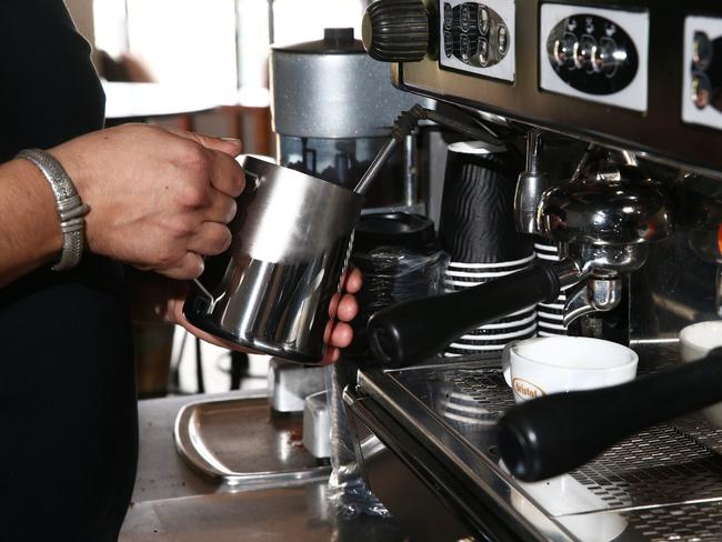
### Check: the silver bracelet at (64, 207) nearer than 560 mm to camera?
No.

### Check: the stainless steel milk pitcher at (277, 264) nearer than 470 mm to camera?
No.

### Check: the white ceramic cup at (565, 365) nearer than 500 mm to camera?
No.

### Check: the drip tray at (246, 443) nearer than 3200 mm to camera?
Yes.

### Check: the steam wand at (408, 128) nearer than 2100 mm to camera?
Yes.

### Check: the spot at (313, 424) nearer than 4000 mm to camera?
Yes.

